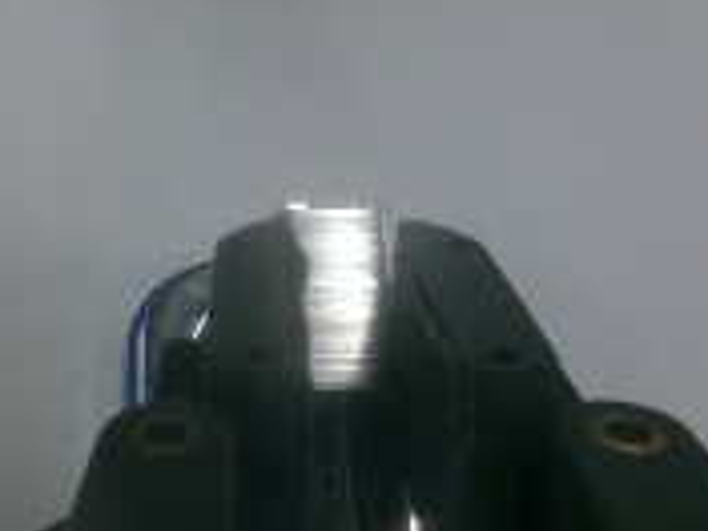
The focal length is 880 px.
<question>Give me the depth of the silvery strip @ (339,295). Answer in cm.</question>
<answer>Close to 9.5 centimeters.</answer>
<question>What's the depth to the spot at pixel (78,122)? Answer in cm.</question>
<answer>16.2 centimeters or so.</answer>
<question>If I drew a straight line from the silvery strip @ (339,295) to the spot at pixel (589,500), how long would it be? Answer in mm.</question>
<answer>About 39 millimeters apart.</answer>
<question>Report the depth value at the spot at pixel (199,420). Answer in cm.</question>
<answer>Looks like 7.0 centimeters.</answer>
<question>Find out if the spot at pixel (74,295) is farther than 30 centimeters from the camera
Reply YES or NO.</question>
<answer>NO</answer>
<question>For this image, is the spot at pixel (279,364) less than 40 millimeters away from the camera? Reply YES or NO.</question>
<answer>NO</answer>
